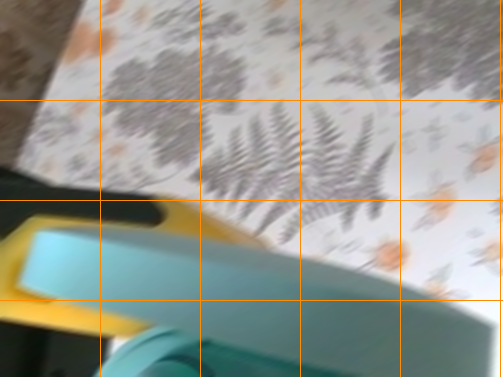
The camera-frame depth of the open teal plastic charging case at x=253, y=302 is 0.078 metres.
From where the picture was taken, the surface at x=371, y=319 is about 0.078 metres away.
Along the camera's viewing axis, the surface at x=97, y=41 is 0.644 metres out.
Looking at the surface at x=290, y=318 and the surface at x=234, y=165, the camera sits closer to the surface at x=290, y=318.
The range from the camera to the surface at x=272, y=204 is 0.485 metres.
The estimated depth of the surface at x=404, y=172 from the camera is 0.440 metres.
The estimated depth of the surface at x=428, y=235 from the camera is 0.421 metres.
